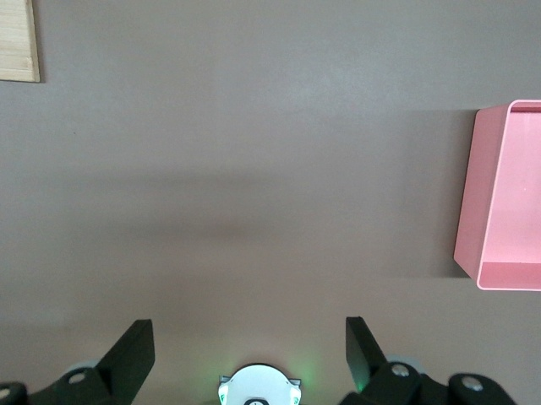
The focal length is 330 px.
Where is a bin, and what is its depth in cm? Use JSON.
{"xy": [467, 202], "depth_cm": 60.8}
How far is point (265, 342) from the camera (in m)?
0.720
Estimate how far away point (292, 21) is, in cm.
56.6
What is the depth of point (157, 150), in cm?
62.7
